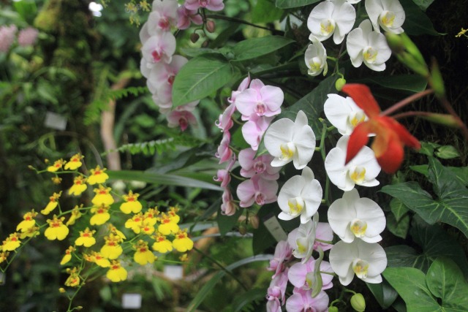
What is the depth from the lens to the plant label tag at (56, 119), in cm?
241.8
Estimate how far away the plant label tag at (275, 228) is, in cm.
111.7
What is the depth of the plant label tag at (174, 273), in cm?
177.7
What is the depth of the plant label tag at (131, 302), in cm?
187.7
